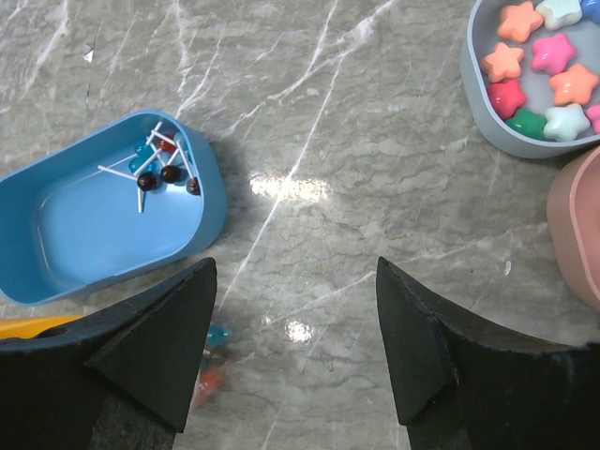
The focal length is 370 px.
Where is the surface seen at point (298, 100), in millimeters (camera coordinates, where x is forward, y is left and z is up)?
(266, 6, 88)

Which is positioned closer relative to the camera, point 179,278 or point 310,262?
point 179,278

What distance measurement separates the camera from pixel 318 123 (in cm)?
26.2

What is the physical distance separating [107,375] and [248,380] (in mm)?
216

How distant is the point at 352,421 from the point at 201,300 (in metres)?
0.176

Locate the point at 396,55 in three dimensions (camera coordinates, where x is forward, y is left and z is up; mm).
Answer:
(250, -61, 114)

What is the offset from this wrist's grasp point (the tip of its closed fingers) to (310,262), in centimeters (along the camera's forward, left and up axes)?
(11.1, -0.8, -0.9)

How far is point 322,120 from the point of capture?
0.261m

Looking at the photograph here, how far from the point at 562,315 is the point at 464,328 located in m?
0.189

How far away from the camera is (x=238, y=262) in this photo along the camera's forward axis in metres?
0.274

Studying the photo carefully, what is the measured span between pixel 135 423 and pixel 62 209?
0.944ft

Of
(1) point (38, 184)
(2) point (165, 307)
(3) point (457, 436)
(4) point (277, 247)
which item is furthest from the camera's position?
(1) point (38, 184)

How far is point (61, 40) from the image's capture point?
1.051 feet

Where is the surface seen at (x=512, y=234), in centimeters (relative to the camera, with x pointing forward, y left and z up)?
(22.9, -12.9, -0.7)

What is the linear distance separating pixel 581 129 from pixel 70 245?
0.375 metres

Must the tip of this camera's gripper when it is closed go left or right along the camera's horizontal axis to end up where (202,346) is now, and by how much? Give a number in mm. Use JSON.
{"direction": "left", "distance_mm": 32}

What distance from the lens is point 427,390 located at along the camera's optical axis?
0.084 metres

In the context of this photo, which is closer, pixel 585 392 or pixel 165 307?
pixel 585 392

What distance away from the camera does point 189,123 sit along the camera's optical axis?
11.31 inches

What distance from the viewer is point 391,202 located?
0.813ft

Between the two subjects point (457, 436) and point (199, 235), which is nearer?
point (457, 436)

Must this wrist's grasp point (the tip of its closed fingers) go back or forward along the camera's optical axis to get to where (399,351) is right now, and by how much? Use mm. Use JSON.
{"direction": "back", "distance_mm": 41}

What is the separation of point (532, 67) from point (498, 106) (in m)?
0.031

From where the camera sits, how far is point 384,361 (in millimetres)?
246

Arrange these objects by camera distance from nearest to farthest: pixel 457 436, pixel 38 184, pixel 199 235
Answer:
pixel 457 436 < pixel 199 235 < pixel 38 184

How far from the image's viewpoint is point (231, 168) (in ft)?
0.910

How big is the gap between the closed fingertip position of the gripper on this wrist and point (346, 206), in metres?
0.115
